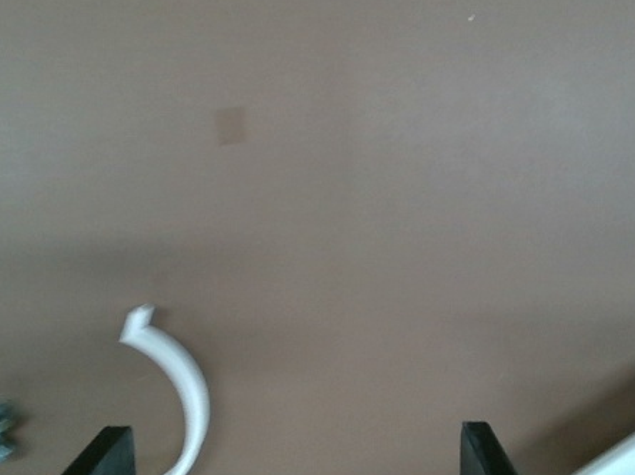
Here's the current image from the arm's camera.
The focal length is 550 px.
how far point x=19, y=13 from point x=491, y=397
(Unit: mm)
Just about 504 mm.
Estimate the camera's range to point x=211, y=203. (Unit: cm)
Approximately 45.8 cm.
